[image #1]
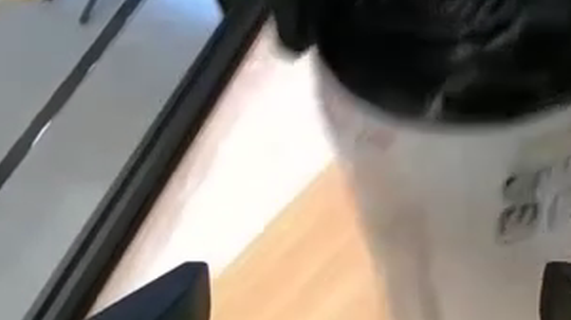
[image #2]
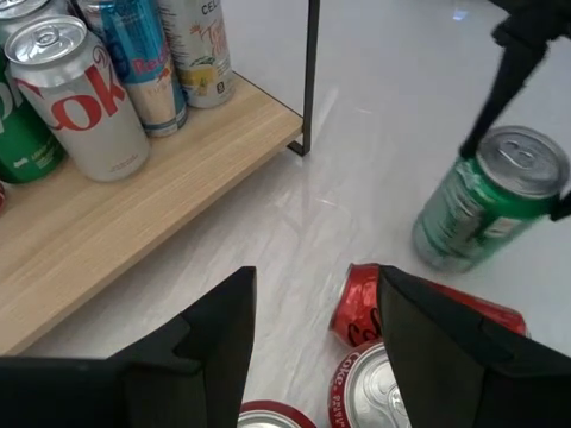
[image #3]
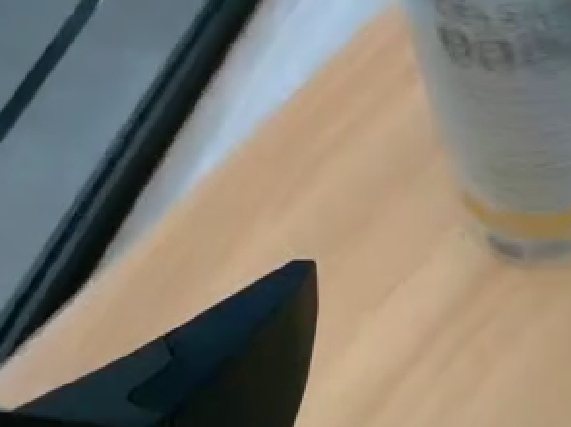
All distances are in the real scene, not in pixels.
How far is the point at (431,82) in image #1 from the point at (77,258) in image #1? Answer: 29.4 cm
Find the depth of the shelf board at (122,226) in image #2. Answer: 31.0 cm
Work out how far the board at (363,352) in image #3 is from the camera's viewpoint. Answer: 24.1 cm
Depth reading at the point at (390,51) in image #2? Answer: 49.7 cm
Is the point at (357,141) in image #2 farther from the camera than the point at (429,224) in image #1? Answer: Yes
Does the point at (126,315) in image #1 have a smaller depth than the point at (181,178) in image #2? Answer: Yes
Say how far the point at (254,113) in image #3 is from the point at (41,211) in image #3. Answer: 132.2 cm
